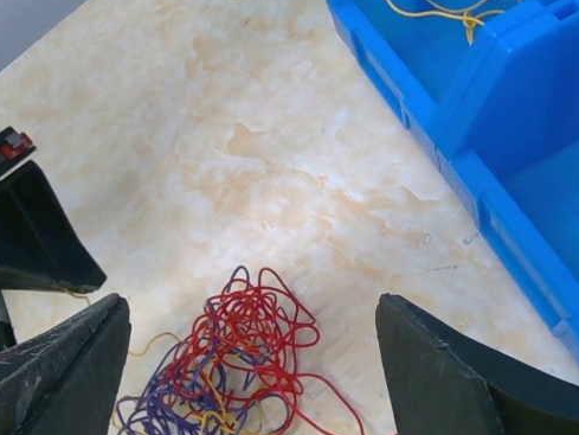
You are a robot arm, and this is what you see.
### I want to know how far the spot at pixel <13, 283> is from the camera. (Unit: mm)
258

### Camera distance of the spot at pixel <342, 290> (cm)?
32.8

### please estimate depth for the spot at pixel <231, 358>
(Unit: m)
0.328

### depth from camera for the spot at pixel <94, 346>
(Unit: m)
0.115

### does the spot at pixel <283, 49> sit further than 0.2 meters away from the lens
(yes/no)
yes

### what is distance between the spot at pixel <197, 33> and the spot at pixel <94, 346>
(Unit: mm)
432

